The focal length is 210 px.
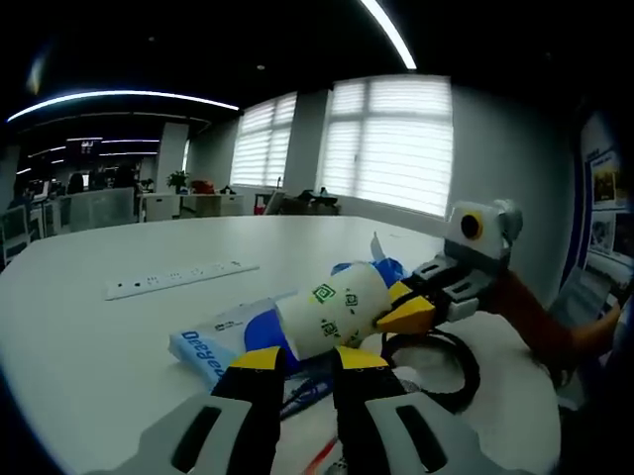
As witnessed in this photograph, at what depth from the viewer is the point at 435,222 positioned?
1.921 m

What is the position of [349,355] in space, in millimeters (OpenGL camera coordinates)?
(18, -52, -94)

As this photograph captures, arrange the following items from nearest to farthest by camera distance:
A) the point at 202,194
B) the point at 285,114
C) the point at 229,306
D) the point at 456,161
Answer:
1. the point at 229,306
2. the point at 456,161
3. the point at 202,194
4. the point at 285,114

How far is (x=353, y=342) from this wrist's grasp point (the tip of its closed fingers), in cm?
5.0

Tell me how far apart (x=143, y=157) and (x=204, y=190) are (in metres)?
3.293

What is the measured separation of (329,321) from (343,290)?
2.6 centimetres

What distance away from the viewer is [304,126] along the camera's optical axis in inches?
115.14

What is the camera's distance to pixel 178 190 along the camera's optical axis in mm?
2828

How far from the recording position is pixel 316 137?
9.185 ft

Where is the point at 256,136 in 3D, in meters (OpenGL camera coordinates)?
(-1.151, 2.328, -3.708)

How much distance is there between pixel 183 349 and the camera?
0.136 meters

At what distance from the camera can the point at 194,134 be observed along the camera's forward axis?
476.1cm

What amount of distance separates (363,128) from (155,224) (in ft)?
8.627

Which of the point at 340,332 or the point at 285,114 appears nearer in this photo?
the point at 340,332

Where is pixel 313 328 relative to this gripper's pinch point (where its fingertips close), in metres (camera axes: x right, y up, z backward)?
(0.003, -0.005, -0.020)

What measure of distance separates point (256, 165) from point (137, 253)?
3.830 m

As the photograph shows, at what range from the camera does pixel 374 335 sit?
24.1cm

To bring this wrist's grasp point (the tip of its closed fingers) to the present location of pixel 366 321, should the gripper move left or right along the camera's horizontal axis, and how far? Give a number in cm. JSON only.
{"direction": "right", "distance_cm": 4.4}

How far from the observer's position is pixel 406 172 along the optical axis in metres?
2.096

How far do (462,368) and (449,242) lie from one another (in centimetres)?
15.3

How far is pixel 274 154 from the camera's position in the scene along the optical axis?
11.200ft

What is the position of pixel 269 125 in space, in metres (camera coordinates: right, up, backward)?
(-0.819, 2.403, -3.453)

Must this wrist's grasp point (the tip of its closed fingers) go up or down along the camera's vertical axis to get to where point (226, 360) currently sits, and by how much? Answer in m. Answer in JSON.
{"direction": "down", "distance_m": 0.042}

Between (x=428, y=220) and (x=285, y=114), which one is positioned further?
(x=285, y=114)

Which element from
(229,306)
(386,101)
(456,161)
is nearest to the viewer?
(229,306)

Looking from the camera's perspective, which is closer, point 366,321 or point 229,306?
point 366,321

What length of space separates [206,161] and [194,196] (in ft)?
8.592
